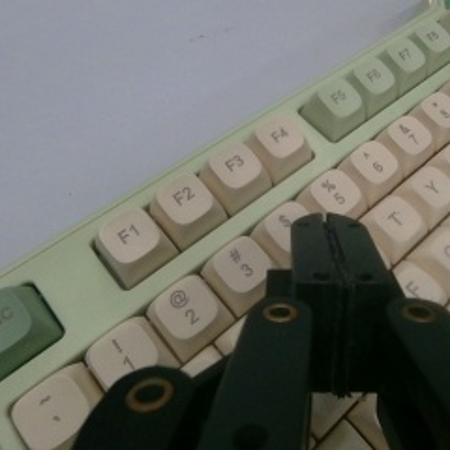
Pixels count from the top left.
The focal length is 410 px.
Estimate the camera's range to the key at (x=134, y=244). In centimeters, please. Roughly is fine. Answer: 11
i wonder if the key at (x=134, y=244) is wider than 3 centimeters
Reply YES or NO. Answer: NO.
